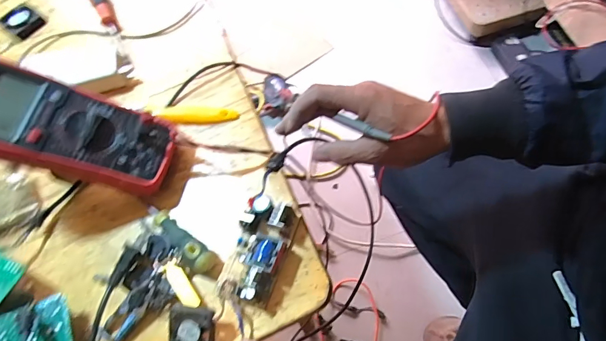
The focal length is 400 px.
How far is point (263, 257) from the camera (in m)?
0.38
